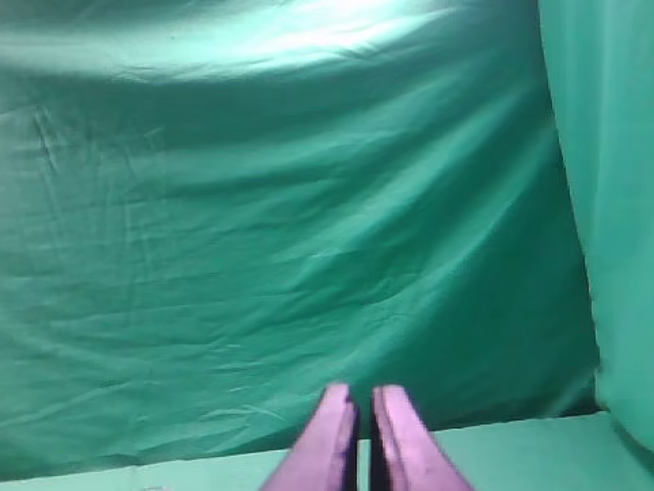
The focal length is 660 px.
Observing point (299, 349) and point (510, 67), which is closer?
point (510, 67)

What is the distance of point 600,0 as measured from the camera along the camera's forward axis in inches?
20.12

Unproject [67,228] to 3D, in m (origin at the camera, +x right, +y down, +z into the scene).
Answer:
(-0.290, -0.019, 0.768)

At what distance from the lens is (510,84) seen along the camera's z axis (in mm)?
677

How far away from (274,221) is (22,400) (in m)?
0.38

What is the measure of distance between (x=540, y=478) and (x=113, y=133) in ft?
1.82

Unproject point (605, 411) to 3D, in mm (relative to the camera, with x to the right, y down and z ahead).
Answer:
(296, 176, 698)

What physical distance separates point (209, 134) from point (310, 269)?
0.18 metres

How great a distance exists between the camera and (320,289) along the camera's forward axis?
0.75m

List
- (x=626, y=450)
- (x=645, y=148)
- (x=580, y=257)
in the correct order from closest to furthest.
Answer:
(x=645, y=148), (x=626, y=450), (x=580, y=257)

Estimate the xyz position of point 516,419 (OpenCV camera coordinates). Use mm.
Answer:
(217, 200, 758)

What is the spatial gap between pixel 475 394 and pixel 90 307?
0.46 meters

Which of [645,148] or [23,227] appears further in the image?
[23,227]

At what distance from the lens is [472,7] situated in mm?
665

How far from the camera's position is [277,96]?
699mm

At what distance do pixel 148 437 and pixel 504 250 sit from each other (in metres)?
0.47

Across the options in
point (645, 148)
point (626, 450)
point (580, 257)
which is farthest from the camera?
point (580, 257)

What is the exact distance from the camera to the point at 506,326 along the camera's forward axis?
735mm

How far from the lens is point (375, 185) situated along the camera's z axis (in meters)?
0.71

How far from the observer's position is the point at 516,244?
709 mm

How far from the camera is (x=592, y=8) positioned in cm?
53.7

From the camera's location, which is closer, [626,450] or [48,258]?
[626,450]

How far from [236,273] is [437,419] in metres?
0.29
